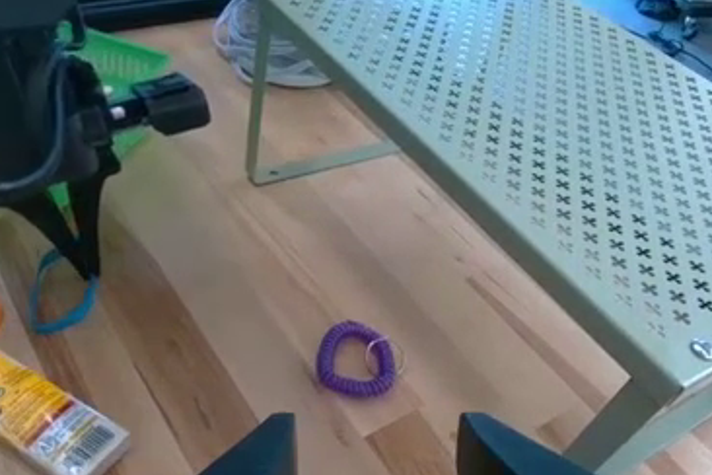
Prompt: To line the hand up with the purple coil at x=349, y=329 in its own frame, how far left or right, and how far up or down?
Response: 0.1 cm to the right; 8.1 cm down

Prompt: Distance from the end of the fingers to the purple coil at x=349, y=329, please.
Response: 27.4 cm

